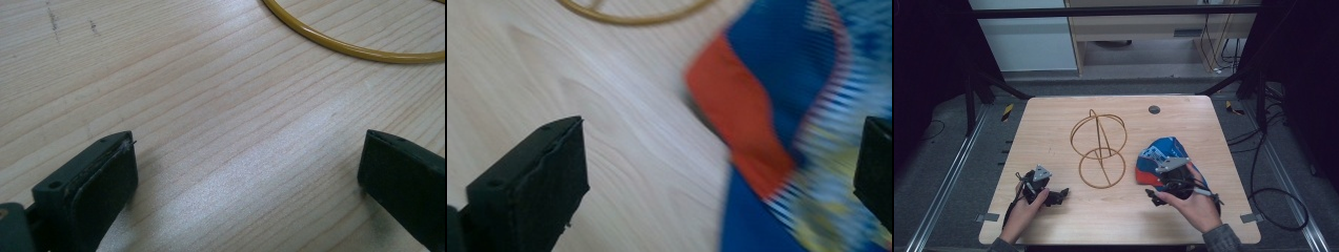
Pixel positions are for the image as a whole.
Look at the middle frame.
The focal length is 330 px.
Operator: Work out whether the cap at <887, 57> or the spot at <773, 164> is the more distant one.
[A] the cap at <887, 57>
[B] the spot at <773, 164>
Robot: [B] the spot at <773, 164>
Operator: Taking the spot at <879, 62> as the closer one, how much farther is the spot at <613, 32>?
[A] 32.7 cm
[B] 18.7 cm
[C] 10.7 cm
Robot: [C] 10.7 cm
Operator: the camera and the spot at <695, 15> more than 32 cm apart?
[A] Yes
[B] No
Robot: [B] No
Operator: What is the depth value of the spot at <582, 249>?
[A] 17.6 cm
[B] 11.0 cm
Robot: [A] 17.6 cm
